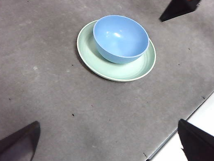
Q1. Answer this for the image: pixel (154, 142) closer to the camera than the bowl at (119, 39)? True or false?
A1. true

Q2. Is pixel (93, 17) more in the foreground than pixel (156, 89)? True or false?
A2. false

Q3. what is distance of pixel (132, 129) to the camera
I need it in m. A rough figure will do. Reply in plain English.
A3. About 0.38 metres from the camera.

Q4. I'm trying to figure out how much farther back pixel (74, 15) is than pixel (107, 119). Any idea in m? A rough figure will do. Reply in plain English.
A4. Pixel (74, 15) is farther by 0.15 metres.

Q5. How far into the scene is pixel (177, 53), counting from the camera in m? A rough figure will do. Reply in plain English.
A5. Roughly 0.53 metres.

